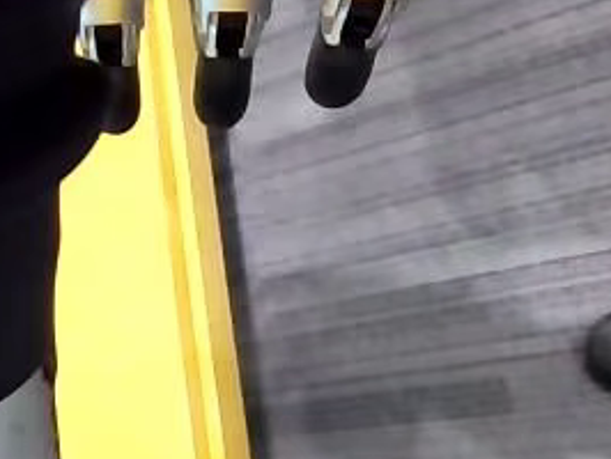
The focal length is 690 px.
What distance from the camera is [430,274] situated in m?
0.651

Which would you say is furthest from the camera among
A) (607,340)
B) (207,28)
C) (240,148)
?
(240,148)

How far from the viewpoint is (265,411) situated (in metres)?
0.663

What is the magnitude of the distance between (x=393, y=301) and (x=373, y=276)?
2.9 cm

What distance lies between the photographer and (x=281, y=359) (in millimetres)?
670

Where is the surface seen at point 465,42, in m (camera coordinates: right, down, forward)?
(0.133, -0.164, 0.685)

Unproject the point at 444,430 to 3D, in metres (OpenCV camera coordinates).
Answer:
(0.112, 0.169, 0.623)

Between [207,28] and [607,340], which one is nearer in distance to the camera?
[207,28]

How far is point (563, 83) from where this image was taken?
65.7 cm

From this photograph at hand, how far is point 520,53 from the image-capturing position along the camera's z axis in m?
0.671

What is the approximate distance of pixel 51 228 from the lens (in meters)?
0.062

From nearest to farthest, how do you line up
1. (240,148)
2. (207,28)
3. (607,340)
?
(207,28) < (607,340) < (240,148)

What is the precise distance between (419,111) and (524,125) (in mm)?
85

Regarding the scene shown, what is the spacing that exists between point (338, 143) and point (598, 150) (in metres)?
0.205

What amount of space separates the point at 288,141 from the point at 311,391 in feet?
0.802

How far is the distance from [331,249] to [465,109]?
164mm

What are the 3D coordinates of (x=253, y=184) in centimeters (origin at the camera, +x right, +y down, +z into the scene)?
(-5.2, -4.6, 71.2)

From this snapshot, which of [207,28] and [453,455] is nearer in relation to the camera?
[207,28]

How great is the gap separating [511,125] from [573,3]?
109 mm

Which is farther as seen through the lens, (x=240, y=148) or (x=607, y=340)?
(x=240, y=148)

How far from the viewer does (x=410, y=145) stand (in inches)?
26.75

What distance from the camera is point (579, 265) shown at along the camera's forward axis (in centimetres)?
62.5

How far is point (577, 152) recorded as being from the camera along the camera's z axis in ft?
2.110
